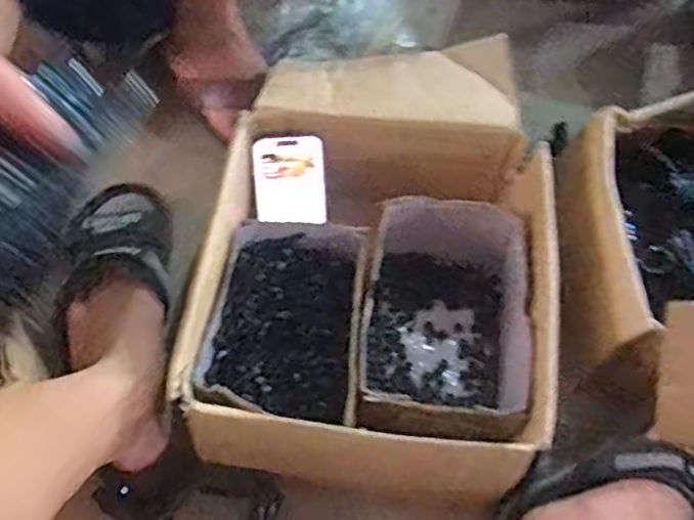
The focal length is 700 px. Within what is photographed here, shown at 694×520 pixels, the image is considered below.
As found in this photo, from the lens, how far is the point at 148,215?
74.5cm

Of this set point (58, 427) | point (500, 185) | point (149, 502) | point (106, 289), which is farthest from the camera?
point (500, 185)

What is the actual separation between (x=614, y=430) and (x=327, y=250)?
312 mm

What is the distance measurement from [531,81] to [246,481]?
593 mm

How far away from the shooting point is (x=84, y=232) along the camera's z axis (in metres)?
0.701

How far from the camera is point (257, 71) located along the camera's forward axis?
0.796 m

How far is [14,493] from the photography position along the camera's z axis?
16.05 inches

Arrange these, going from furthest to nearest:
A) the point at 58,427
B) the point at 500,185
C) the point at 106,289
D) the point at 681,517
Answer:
1. the point at 500,185
2. the point at 106,289
3. the point at 681,517
4. the point at 58,427

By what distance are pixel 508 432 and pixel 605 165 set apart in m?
0.280

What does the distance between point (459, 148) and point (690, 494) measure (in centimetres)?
37.8

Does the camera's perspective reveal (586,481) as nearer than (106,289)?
Yes

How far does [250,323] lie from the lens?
641 mm

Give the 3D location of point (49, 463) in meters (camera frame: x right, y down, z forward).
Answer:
(-0.188, 0.128, 0.444)

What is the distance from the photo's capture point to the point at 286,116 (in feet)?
2.294

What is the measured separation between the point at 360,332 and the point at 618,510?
0.817 ft

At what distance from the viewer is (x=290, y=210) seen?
73.1 cm

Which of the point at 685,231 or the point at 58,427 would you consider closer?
the point at 58,427

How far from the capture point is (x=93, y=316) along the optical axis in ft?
2.164

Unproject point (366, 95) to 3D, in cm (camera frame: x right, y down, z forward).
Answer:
(2.0, -16.5, 70.7)

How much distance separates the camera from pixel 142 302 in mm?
645

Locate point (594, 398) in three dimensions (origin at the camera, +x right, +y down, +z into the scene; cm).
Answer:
(23.4, 13.1, 66.5)

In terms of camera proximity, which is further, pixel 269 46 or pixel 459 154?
pixel 269 46

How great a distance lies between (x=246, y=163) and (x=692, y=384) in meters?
0.431
